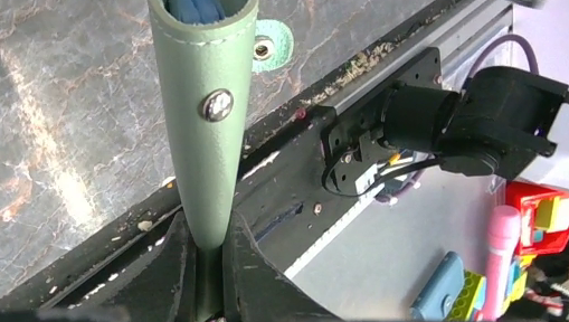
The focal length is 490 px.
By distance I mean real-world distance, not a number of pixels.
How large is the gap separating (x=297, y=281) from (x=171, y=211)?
0.567 ft

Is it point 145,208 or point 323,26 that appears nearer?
point 145,208

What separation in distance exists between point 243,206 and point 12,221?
18.2cm

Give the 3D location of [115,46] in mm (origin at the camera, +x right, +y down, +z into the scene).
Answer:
(-102, -69, 282)

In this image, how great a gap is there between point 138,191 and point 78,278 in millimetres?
69

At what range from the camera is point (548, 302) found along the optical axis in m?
3.534

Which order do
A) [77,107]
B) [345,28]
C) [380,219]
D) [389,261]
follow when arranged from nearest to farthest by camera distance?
[77,107], [345,28], [380,219], [389,261]

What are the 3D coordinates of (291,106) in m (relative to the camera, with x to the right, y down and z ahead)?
(0.004, -0.045, 0.412)

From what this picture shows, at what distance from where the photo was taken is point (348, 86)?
0.466m

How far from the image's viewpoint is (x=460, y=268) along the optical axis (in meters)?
0.712

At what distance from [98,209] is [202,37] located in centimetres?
24.8

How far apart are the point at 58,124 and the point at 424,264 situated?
538 mm

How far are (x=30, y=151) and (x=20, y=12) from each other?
0.075 metres

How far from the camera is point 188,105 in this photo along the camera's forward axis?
90 mm

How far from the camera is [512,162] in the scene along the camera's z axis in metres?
0.416

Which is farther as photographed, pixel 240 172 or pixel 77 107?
pixel 240 172

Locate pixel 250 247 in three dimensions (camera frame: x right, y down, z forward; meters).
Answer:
(-0.008, 0.020, 0.112)

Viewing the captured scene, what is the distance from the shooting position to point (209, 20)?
0.088 meters

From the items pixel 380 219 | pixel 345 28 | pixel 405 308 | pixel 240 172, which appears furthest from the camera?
pixel 405 308

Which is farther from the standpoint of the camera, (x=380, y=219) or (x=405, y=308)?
(x=405, y=308)

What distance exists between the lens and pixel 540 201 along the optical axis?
0.794 m

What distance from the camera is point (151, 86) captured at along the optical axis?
30.6 centimetres

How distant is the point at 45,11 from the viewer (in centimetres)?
24.7
